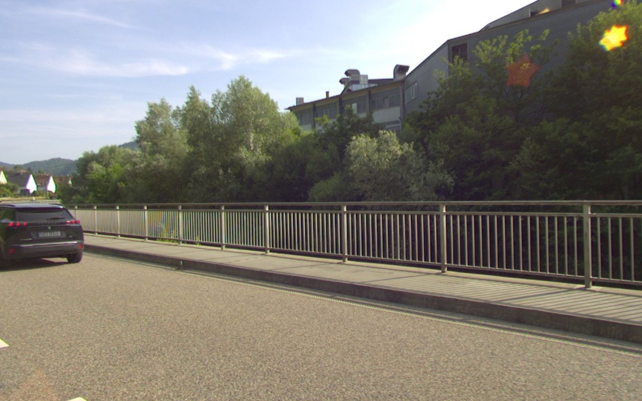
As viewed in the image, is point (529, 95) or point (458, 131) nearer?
point (458, 131)

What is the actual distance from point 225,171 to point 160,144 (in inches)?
408

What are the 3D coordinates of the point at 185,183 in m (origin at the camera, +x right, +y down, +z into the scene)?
(-14.47, -1.84, 50.54)

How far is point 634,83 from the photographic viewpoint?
23667 mm

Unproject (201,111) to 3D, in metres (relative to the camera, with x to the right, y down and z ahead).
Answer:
(-11.50, -8.39, 45.41)

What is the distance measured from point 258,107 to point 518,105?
909 inches

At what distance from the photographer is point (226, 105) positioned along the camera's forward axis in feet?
143

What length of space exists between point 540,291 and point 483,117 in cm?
1089

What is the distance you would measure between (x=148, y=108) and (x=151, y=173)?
7901 mm

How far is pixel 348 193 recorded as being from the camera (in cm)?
3140

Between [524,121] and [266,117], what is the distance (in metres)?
22.5

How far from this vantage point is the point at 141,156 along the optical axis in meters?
48.5

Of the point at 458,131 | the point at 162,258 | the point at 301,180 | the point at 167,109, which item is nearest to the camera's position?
the point at 162,258

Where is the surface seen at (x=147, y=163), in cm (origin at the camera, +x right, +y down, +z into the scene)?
(-1789, -379, 4890)

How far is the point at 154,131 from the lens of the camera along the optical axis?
53412 mm

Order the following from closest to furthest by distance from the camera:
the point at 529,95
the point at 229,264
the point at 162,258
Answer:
the point at 229,264 < the point at 162,258 < the point at 529,95

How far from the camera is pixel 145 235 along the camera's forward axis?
15.6 metres

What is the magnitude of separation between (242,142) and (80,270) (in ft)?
112

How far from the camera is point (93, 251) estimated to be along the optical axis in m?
10.6

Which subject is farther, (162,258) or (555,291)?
(555,291)

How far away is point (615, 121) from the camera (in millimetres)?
24150

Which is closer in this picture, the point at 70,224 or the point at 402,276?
the point at 70,224

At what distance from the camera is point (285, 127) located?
151ft
